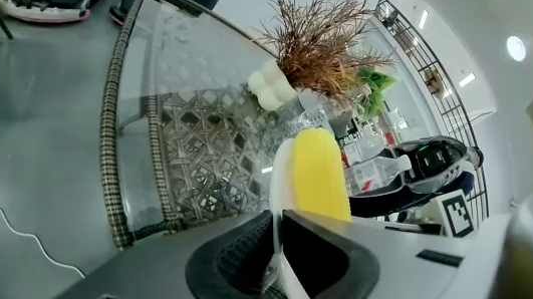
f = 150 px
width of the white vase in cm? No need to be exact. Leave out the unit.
7
